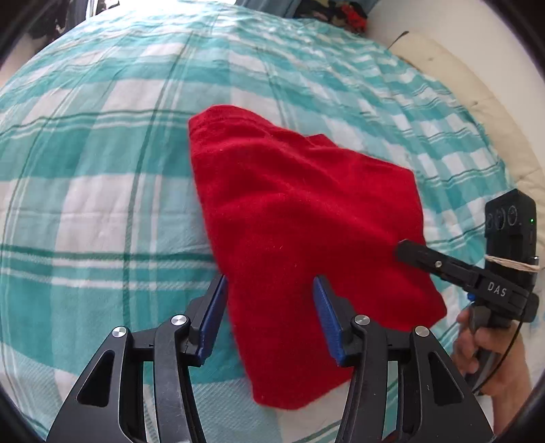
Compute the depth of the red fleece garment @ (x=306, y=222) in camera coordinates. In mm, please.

138 mm

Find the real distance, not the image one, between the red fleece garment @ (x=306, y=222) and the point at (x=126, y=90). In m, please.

0.289 m

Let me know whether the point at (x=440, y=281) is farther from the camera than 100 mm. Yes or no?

yes

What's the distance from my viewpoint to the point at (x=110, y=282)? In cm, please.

12.0 cm

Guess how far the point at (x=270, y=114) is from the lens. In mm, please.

272 mm

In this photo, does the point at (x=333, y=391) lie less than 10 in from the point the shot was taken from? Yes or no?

yes

